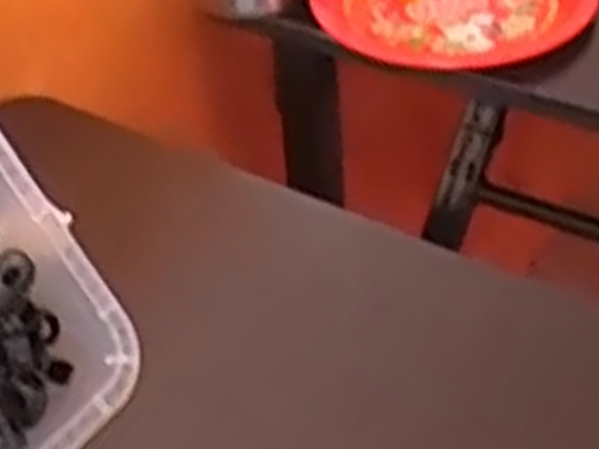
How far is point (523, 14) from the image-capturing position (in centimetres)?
77.2

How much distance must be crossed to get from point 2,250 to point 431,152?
961 mm

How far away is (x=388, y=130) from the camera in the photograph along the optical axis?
1.385 meters

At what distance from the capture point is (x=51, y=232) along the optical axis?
17.62 inches

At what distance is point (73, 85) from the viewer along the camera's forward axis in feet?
2.783

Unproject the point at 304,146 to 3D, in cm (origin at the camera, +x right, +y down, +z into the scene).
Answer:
(0.3, -5.4, 85.6)

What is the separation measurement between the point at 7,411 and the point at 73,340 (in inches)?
1.62

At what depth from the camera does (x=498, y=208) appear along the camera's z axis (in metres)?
0.880

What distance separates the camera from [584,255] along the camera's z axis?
854mm

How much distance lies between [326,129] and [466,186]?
121 millimetres

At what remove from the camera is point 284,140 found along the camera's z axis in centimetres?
86.2

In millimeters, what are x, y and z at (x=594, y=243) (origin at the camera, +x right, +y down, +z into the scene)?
(197, 13, 847)

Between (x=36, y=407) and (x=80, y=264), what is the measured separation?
5.5 centimetres

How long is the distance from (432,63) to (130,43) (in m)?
0.233

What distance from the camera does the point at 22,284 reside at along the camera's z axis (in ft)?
1.491

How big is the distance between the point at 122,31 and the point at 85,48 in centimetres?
2.8

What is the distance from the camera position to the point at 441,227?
91.8 cm

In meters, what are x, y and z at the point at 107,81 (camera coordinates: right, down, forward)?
(-0.133, -0.099, 0.858)
